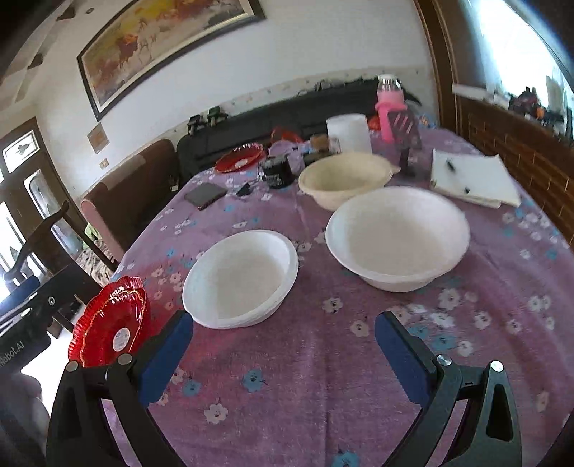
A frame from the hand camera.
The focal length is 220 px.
Q1. Measure the straight-line distance from the spot at x=149, y=355 to the purple flowered cloth located at x=322, y=377.
A) 7.4 cm B) 14.9 cm
A1. B

Q2. Measure the straight-line distance from the spot at x=398, y=87 to the spot at x=220, y=410.
A) 66.6 cm B) 35.5 cm C) 18.9 cm
A2. A

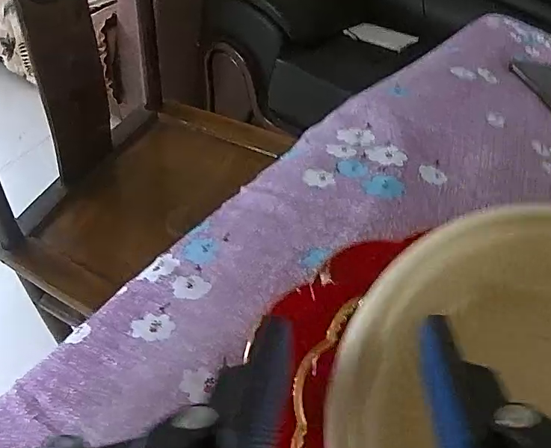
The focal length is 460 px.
Q3. Measure the straight-line distance from the cream bowl located at x=545, y=376 to the spot at x=528, y=300.
A) 7.6 cm B) 2.8 cm C) 4.6 cm D) 1.7 cm
A3. B

Q4. Measure the straight-line distance from the spot at x=516, y=379 to the spot at x=133, y=7.
A) 53.1 cm B) 83.4 cm C) 130.8 cm
A4. C

